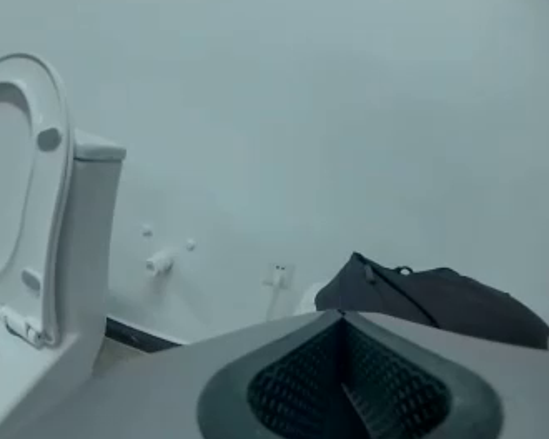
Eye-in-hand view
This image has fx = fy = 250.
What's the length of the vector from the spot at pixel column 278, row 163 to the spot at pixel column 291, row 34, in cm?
I get 40.6cm.
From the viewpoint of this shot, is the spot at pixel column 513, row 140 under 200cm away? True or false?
true
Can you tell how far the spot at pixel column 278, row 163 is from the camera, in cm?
73.2cm, roughly.
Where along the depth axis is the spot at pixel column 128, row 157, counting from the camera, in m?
Roughly 0.759m.
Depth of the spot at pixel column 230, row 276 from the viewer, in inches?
Close to 32.1in.
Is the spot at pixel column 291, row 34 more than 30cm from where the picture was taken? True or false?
true
